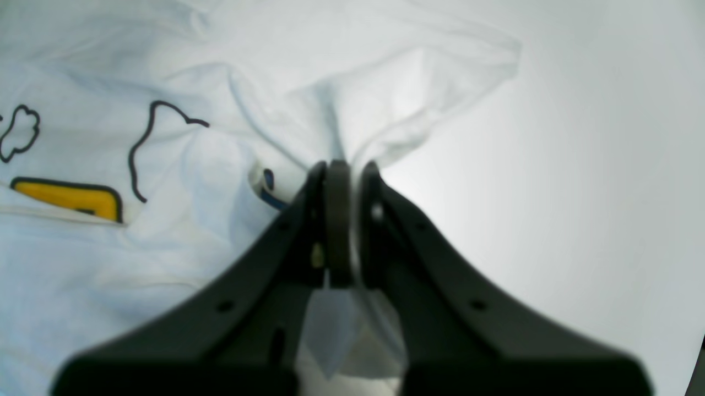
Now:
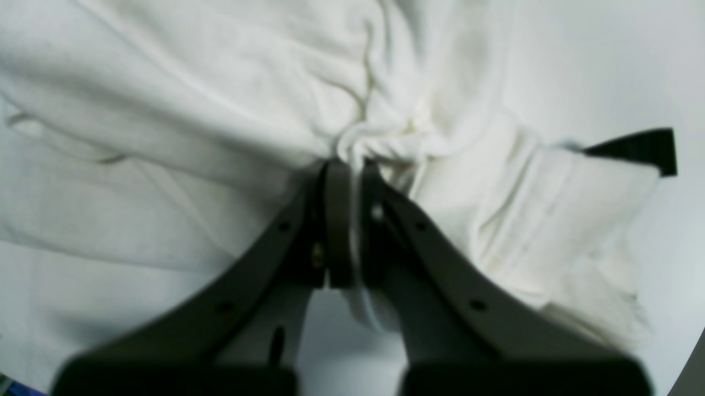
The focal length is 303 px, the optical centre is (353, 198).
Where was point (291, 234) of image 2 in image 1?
on the gripper
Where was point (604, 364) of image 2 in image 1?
on the gripper
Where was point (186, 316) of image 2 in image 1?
on the gripper
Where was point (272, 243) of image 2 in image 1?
on the gripper
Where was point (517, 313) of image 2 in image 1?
on the gripper
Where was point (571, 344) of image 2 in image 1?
on the gripper
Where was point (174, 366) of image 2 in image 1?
on the gripper
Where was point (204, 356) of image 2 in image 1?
on the gripper
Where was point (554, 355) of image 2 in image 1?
on the gripper
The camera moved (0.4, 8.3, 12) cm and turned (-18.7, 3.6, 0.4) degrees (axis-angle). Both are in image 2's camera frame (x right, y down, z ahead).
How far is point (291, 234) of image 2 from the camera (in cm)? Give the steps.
Match in image 1: it moves with the camera, so can't triangulate
Depth by eye: about 8.2 cm
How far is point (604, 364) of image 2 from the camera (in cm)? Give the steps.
Match in image 1: it moves with the camera, so can't triangulate
Depth by eye: about 3.8 cm
